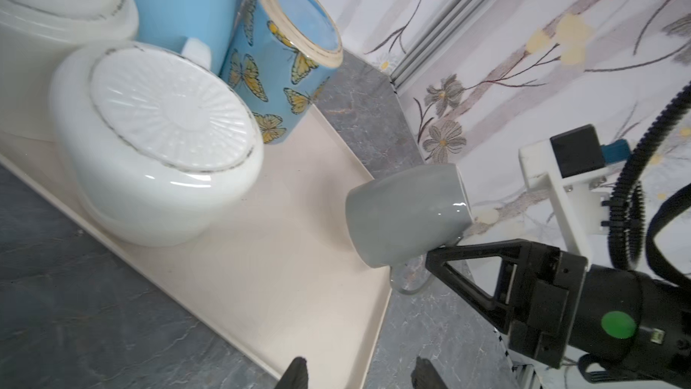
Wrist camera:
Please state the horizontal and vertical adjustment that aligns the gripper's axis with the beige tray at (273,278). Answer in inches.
3.1 inches to the left; 2.1 inches down
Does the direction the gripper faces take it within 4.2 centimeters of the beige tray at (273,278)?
No
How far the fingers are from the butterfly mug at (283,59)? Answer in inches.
8.3 inches
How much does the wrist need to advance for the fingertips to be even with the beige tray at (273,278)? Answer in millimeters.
119 millimeters
